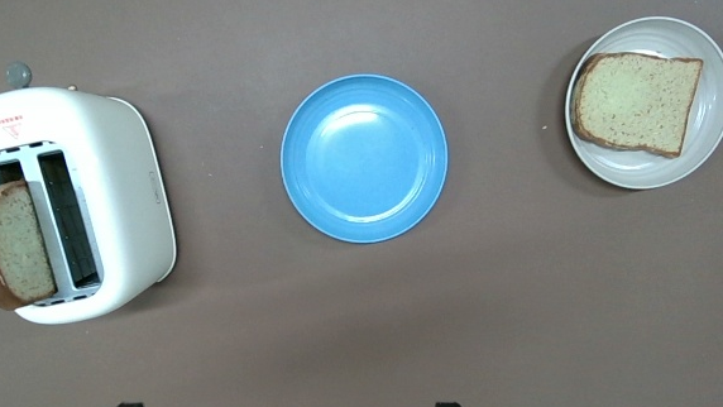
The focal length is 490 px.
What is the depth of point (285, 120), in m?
0.60
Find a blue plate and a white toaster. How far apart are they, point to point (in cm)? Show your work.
Blue plate: pixel (363, 158), depth ≈ 60.1 cm
White toaster: pixel (124, 197), depth ≈ 47.9 cm
Gap across the image ≈ 25.0 cm
Depth gap = 60.1 - 47.9 = 12.2 cm
Straight-line distance = sqrt(gap across the image^2 + depth gap^2) = sqrt(25.0^2 + 12.2^2) = 27.8 cm
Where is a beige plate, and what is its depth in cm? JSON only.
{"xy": [623, 170], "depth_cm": 59.9}
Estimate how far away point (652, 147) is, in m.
0.59
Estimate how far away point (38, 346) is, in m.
0.64
